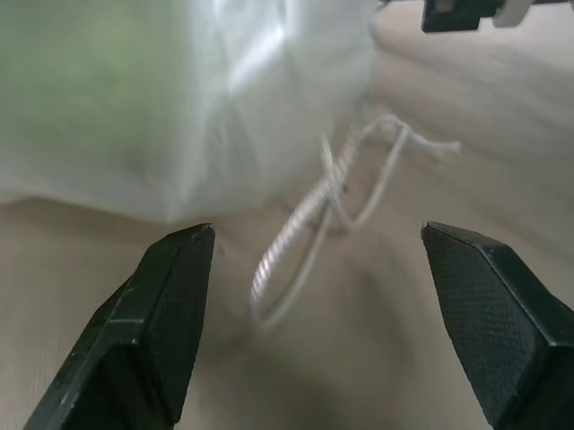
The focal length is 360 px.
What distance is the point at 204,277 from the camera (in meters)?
0.086

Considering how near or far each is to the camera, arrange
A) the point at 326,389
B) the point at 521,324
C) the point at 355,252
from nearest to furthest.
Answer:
the point at 521,324 → the point at 326,389 → the point at 355,252

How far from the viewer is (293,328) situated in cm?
10.0

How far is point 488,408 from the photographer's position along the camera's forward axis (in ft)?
0.230

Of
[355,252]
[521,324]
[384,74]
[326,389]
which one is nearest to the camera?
[521,324]

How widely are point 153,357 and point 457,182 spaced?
0.129 metres

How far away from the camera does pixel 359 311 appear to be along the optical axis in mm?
106

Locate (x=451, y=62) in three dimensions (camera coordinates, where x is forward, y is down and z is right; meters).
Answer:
(0.197, -0.087, 0.092)

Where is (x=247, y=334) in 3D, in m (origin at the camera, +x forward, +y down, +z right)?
(0.097, 0.032, -0.011)

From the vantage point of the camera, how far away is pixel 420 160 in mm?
148

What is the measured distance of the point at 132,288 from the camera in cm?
6.6

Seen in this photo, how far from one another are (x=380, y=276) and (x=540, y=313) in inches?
2.22

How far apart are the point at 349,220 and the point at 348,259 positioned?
0.050 ft

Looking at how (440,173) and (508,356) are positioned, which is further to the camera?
(440,173)

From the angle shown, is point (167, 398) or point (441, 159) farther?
point (441, 159)

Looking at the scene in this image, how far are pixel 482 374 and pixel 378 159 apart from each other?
92 mm

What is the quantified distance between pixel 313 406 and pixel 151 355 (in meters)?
0.043

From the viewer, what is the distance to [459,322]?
8.2cm

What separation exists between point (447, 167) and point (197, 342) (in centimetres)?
12.2

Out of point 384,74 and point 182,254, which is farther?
point 384,74

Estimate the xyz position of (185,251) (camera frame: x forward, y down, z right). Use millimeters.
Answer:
(77, 7, -22)

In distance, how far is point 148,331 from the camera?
6.1 centimetres

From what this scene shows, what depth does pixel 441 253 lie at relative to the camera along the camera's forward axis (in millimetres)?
91
